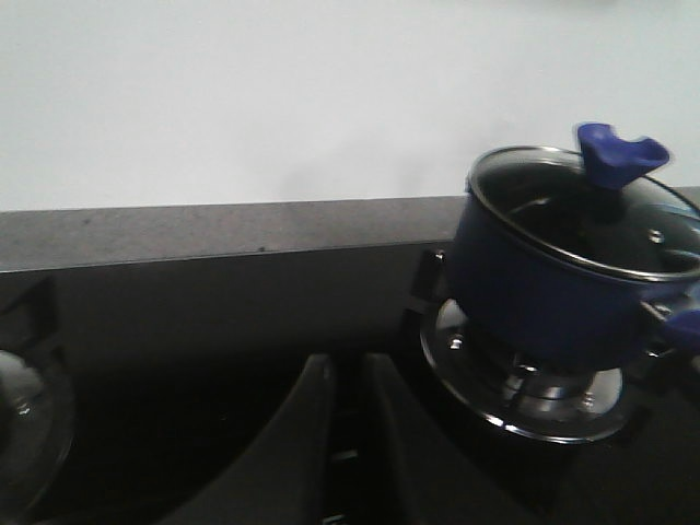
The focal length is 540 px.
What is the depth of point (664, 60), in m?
0.665
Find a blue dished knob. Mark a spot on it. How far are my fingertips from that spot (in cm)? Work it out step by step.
Where the fingertips would meet: at (348, 394), depth ≈ 11.6 cm
Blue dished knob: at (616, 161), depth ≈ 33.8 cm
Ahead = object depth - fingertip depth = 33.8 - 11.6 = 22.2 cm
Right of the fingertips ≈ 16.6 cm
Down from the fingertips ≈ -8.2 cm
Straight-line distance = √(ahead² + right² + down²) = √(22.2² + 16.6² + (-8.2)²) = 28.9 cm
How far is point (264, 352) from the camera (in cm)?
41.5
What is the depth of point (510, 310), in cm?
35.2
